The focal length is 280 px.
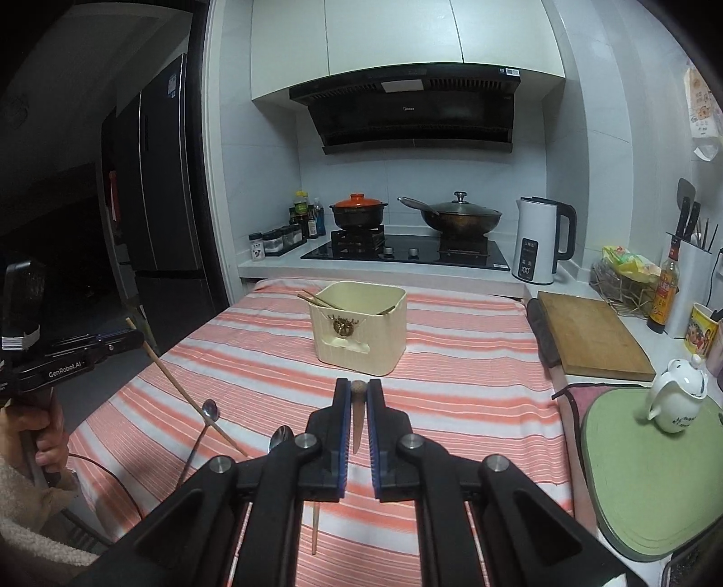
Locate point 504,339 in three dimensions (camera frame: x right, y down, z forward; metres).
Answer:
(0.323, 0.059, 0.543)

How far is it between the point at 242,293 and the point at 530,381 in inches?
41.09

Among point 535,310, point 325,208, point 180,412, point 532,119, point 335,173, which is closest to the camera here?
point 180,412

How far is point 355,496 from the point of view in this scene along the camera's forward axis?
0.929 ft

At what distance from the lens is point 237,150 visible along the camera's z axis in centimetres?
90.7

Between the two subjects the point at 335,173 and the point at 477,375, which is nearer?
the point at 477,375

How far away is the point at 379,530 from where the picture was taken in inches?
9.41

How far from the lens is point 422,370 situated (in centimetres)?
49.0

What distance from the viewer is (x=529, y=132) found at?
0.890 m

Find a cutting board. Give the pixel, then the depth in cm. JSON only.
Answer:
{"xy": [588, 334], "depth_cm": 39.6}

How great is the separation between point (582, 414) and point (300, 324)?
2.030ft

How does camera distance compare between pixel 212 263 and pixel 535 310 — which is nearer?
pixel 535 310

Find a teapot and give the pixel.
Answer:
(678, 397)

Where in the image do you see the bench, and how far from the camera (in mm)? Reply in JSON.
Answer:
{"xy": [452, 361], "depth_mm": 503}

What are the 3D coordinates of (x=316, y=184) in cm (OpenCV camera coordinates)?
(-21.3, -68.7, 137.1)

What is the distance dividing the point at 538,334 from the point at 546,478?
33.5 cm

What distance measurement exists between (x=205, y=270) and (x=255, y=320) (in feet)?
1.650

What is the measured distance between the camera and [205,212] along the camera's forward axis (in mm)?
888

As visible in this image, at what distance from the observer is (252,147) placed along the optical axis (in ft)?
3.236

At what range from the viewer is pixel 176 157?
84.6cm

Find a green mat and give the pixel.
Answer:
(655,474)

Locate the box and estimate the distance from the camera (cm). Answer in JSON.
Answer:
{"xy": [359, 332], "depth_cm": 46.4}
